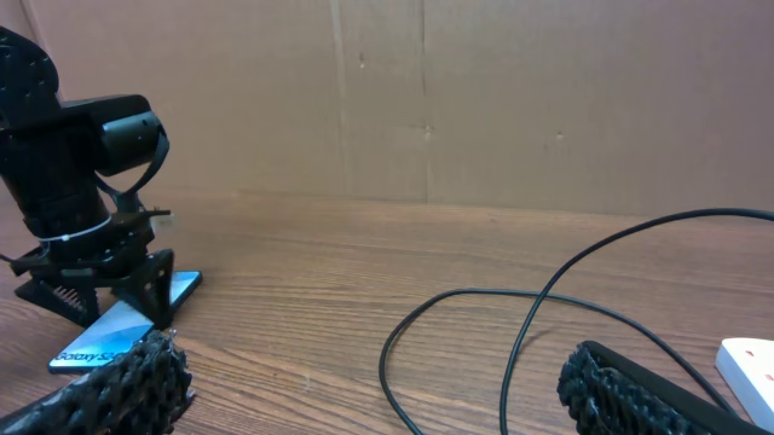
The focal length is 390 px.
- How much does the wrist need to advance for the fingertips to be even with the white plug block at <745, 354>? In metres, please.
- The remaining forward travel before the fingers are even with the white plug block at <745, 354> is 0.149 m.
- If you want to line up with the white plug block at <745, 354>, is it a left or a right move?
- In this image, the white plug block at <745, 354> sits on the gripper's right.
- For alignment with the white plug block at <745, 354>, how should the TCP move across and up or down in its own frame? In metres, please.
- To center the white plug block at <745, 354> on the tool axis, the gripper moves 0.265 m right and 0.141 m down.
